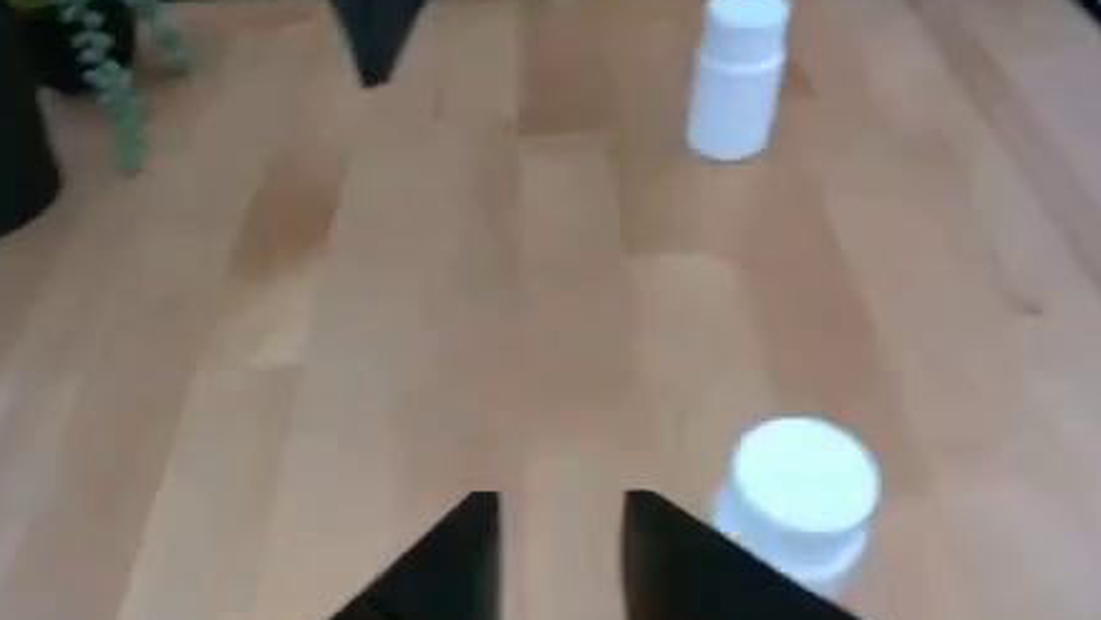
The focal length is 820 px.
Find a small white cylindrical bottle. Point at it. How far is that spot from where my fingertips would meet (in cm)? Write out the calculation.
Where the fingertips would meet: pixel (542, 532), depth ~ 11.0 cm
Small white cylindrical bottle: pixel (736, 69), depth ~ 36.6 cm
Forward = object depth - fingertip depth = 36.6 - 11.0 = 25.6 cm
Right of the fingertips ~ 11.2 cm
Down from the fingertips ~ -16.3 cm
Straight-line distance = sqrt(forward**2 + right**2 + down**2) = sqrt(25.6**2 + 11.2**2 + (-16.3)**2) = 32.3 cm
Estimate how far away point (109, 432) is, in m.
0.327
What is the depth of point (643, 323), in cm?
33.7
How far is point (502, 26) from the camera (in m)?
0.509
